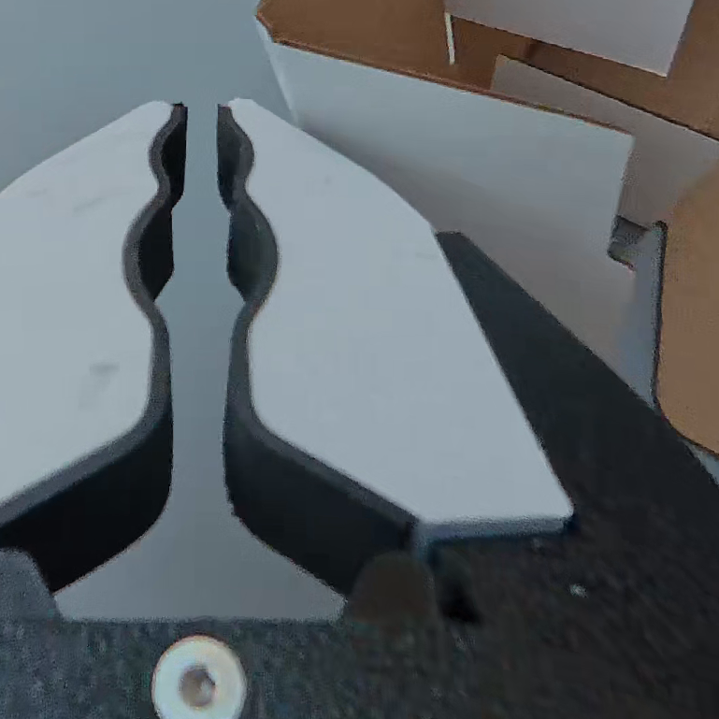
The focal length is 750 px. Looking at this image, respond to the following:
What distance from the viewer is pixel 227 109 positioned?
4.45 inches

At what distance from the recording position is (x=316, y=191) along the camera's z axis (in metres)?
0.10

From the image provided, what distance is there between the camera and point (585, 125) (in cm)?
10.7

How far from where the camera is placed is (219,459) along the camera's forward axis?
0.19 meters

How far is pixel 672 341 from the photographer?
199 mm

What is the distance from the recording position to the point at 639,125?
0.17m

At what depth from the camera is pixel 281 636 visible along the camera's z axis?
5.8 cm
